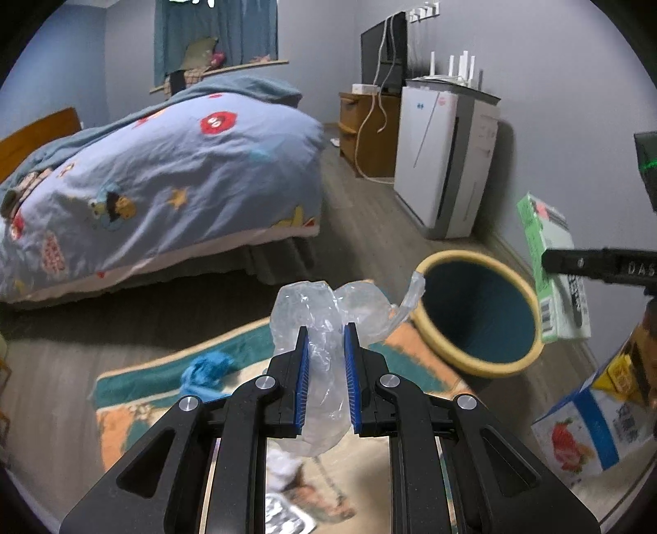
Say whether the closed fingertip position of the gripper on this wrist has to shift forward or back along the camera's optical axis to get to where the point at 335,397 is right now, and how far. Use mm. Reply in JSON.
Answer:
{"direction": "back", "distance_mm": 25}

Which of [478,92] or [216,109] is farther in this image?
[478,92]

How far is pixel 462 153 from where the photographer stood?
70.8 cm

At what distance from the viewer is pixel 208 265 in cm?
54.6

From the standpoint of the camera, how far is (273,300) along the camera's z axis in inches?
28.05

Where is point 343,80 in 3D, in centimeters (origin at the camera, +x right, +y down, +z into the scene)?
(16.9, -217.6, 228.0)

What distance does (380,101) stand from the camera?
1.096m

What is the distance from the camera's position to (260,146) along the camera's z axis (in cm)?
38.6

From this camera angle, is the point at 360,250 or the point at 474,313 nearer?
the point at 474,313

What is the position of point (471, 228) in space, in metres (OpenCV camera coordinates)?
(0.601, -0.182, 0.940)

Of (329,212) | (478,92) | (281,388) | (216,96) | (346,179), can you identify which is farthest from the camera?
(346,179)

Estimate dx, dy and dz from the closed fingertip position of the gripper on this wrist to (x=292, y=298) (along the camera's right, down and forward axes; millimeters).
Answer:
(-20, -20, 7)

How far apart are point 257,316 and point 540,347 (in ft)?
2.148

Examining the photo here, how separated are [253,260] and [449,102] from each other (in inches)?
29.33

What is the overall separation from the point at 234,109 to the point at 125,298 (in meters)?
0.748

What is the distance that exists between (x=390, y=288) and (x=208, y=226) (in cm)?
53.7

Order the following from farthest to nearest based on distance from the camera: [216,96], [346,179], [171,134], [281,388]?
1. [346,179]
2. [216,96]
3. [171,134]
4. [281,388]

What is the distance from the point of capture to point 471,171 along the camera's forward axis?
0.757m

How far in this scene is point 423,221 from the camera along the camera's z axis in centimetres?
94.2

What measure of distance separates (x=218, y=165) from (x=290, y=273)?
0.307 meters

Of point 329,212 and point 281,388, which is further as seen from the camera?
point 329,212

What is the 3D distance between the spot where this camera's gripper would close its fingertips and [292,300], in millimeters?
28

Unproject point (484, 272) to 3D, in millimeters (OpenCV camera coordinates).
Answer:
(313, 3, 440)

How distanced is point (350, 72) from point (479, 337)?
2968mm

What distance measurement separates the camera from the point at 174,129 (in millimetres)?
392

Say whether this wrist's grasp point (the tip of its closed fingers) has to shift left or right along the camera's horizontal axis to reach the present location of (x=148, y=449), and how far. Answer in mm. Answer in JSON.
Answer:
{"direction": "left", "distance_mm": 48}

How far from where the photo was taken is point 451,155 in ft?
2.339
